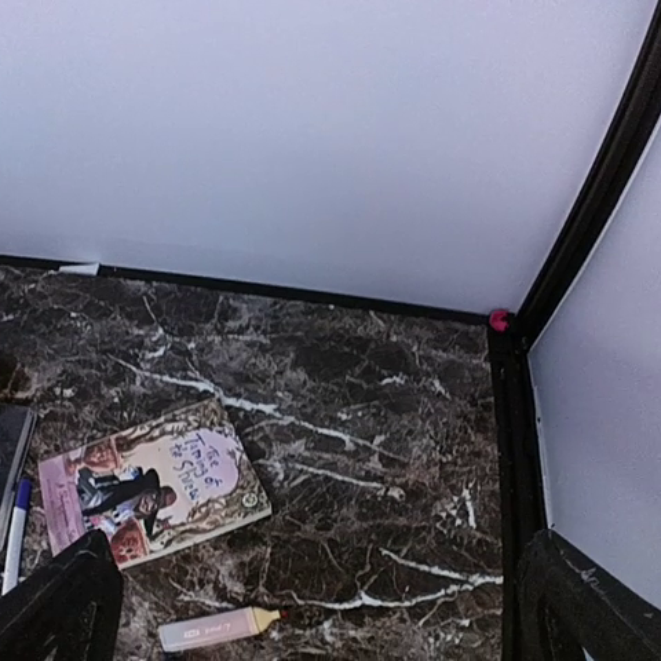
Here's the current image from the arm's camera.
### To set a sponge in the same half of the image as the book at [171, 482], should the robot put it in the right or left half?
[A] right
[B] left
B

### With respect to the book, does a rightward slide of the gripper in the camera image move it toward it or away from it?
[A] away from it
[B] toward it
A

